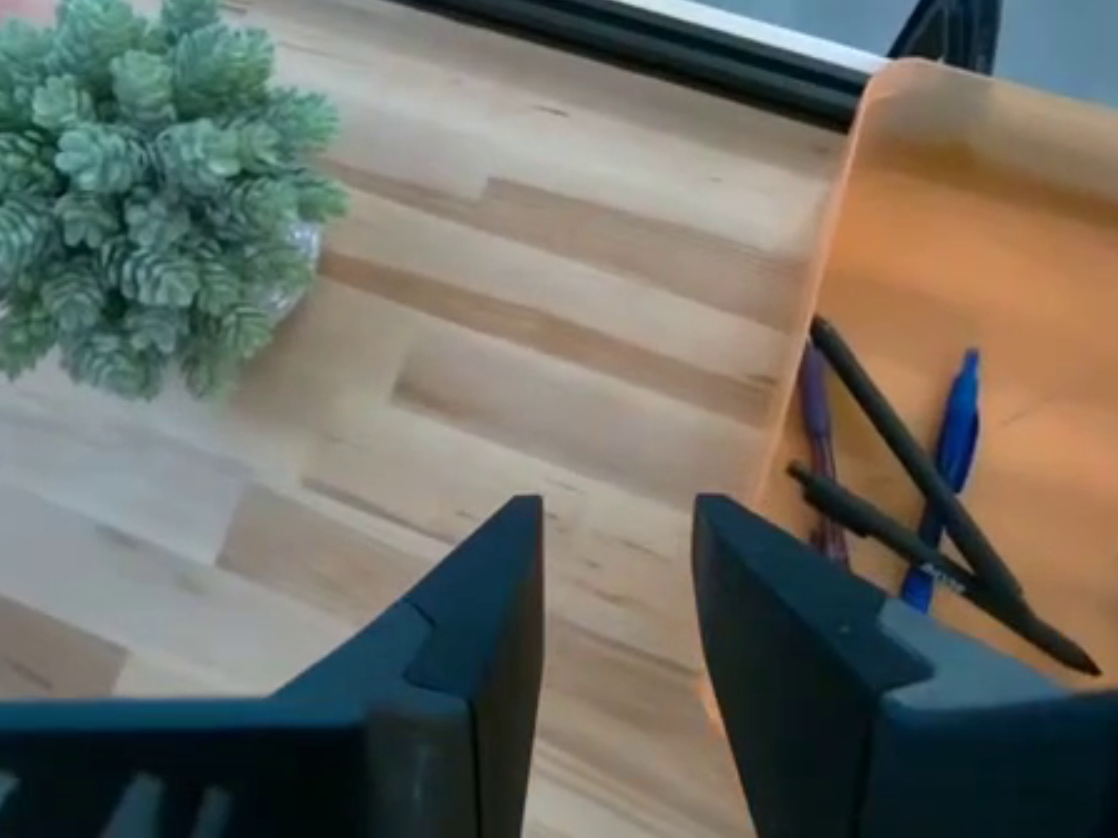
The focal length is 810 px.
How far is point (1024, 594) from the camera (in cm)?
32.6
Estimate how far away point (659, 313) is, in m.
0.36
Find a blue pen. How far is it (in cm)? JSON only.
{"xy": [961, 421], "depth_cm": 33.1}
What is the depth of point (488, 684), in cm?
6.1
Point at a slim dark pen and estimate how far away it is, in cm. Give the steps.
Location: (971, 541)
Endpoints: (814, 321), (1007, 592)
Apparent span = √((1007 - 814)² + (592 - 321)²) = 333 px
Actual span ≈ 12.8 cm
Distance from the camera = focal length · actual span / apparent span = 810 · 12.8 / 333 = 31.1 cm
